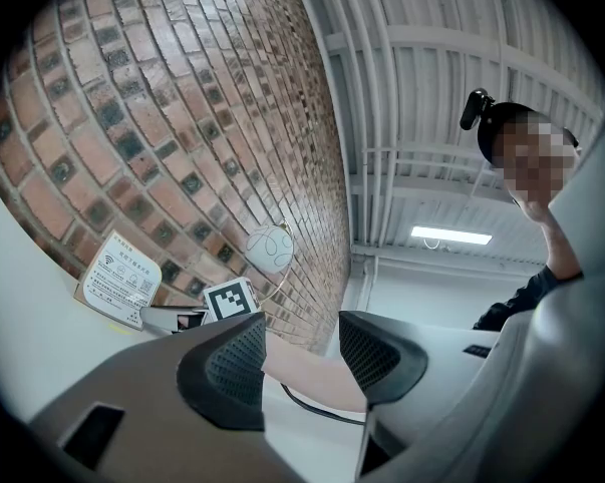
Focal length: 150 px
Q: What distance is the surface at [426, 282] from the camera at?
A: 256.8cm.
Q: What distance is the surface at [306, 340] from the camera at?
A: 122.9cm.
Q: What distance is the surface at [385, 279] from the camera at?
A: 290.3cm.
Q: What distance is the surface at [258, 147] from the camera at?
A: 43.7cm.
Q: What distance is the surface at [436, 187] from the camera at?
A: 149.6cm.
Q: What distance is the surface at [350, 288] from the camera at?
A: 312.8cm.
